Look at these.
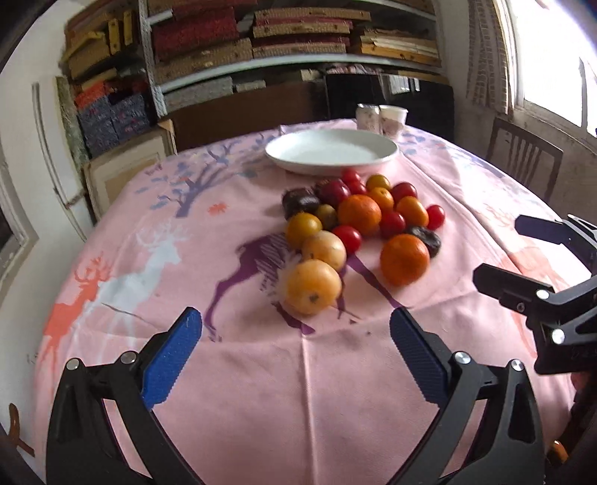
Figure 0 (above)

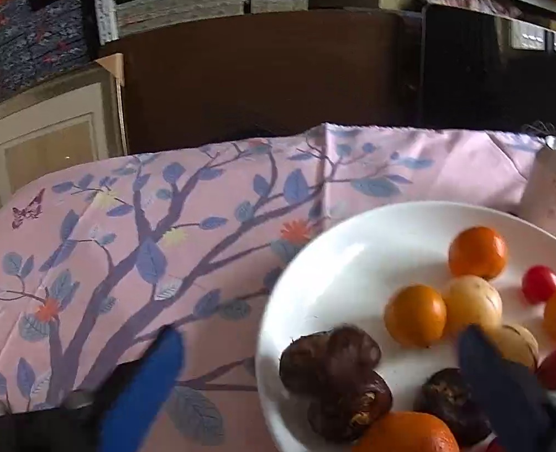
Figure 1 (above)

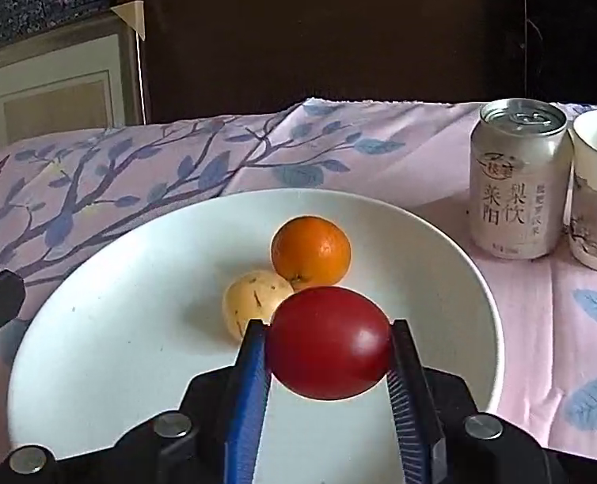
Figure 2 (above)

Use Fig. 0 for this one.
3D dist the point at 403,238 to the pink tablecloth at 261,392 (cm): 16.5
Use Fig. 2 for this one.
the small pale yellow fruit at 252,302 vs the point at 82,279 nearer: small pale yellow fruit at 252,302
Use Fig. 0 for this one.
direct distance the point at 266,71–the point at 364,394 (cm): 148.7
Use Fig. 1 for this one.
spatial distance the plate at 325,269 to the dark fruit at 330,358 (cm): 8.2
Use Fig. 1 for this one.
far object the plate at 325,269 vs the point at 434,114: point at 434,114
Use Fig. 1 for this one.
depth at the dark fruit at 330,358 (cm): 14.8
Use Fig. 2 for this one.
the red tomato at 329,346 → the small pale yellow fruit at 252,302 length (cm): 14.5
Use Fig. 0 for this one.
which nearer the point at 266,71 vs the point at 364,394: point at 364,394
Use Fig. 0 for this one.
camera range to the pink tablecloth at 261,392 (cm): 13.3
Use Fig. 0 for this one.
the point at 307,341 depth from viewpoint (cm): 15.9
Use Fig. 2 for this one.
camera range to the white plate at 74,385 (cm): 24.9
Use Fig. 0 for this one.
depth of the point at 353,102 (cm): 106.2
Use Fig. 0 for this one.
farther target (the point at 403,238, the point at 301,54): point at 301,54
